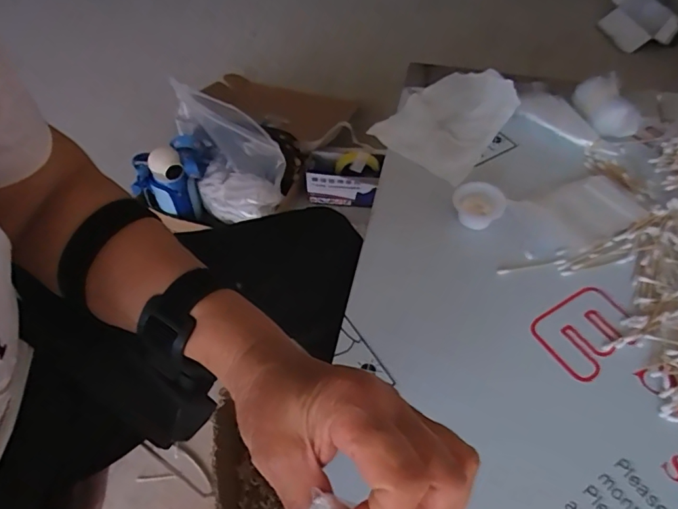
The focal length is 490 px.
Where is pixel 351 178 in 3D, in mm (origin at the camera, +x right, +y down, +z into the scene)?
(27, -170, 1083)

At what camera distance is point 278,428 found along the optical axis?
0.723ft

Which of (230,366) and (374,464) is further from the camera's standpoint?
(230,366)

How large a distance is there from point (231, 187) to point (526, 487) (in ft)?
2.684

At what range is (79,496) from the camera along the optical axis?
40.4 centimetres

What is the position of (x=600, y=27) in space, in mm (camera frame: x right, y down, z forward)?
(884, -767, 1640)

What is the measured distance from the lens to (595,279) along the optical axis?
0.488 metres

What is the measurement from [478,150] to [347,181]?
0.544m

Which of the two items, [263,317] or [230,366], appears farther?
[263,317]

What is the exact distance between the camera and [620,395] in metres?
0.420

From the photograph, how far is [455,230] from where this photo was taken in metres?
0.533

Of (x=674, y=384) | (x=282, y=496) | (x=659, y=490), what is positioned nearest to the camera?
(x=282, y=496)

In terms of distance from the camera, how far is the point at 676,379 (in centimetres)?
41.9

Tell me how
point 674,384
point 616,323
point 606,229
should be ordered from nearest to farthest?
point 674,384
point 616,323
point 606,229

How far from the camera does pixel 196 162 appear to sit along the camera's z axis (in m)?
1.007

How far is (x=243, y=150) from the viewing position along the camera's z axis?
0.915 meters

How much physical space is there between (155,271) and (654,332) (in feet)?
1.419

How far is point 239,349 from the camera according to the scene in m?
0.259

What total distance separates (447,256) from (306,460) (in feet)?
1.123

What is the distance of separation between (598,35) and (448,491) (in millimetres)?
1911

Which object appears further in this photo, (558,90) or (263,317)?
(558,90)

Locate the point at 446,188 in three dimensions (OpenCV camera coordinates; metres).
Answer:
(0.125, -0.077, 0.565)
